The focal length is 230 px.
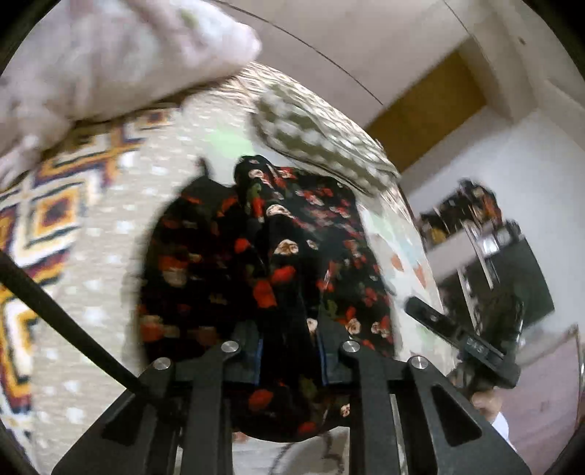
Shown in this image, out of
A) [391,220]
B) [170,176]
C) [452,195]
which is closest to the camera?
[170,176]

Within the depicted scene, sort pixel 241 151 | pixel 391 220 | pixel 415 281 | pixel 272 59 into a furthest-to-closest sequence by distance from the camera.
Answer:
pixel 272 59
pixel 391 220
pixel 415 281
pixel 241 151

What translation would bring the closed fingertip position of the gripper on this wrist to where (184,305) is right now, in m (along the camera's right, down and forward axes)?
(-0.091, 0.017, 0.042)

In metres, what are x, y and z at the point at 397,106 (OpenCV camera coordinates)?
(1.344, -1.737, 2.200)

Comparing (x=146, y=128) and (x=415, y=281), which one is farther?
(x=415, y=281)

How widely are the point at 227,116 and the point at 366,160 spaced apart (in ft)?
1.200

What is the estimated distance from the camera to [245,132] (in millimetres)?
428

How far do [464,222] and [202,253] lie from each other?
241.9 centimetres

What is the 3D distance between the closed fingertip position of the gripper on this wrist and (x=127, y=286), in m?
0.157

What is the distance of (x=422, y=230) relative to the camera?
224.9 cm

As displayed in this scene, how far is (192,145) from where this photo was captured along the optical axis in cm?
31.6

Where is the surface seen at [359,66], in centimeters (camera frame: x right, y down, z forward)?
(59.9, -156.1, 144.5)

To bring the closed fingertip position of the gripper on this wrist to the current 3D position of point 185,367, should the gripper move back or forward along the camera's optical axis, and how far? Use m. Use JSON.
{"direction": "back", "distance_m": 0.063}

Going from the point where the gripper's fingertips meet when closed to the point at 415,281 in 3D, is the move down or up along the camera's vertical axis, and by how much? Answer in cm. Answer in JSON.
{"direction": "down", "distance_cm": 6.7}

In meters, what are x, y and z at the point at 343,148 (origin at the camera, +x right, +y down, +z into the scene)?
(0.126, -0.230, 0.490)

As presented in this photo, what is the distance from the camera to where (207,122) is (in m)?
0.367

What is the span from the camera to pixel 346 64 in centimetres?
143.7

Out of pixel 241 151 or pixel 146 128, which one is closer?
pixel 146 128

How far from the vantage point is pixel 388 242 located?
56.5 centimetres

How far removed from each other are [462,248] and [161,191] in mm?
2076

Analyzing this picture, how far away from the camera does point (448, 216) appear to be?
196.8 cm

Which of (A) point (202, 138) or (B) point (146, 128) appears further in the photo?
(A) point (202, 138)

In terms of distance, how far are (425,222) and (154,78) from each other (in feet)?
8.738

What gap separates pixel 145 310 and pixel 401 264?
57.4 centimetres

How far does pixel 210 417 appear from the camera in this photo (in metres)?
0.045

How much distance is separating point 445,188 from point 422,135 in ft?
2.671

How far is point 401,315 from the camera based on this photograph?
0.422 m
